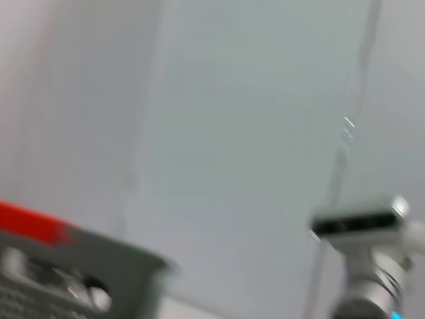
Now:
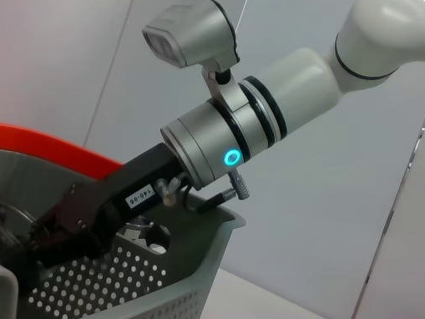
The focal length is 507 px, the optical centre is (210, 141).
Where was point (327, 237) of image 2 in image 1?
[270, 255]
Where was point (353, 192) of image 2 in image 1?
[290, 209]
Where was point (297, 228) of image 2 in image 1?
[240, 249]
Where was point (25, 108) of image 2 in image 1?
out of view
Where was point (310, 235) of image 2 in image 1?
[253, 254]
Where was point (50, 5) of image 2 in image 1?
out of view
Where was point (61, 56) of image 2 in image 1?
out of view
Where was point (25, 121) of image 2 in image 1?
out of view
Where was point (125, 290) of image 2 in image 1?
out of view
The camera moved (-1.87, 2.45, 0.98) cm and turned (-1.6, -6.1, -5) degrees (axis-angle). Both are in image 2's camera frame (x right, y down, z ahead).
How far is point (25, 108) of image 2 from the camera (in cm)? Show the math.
Match in image 1: out of view, so can't triangulate
Depth ≈ 54.9 cm
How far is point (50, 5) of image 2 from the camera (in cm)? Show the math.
Match in image 1: out of view, so can't triangulate
Depth ≈ 52.9 cm
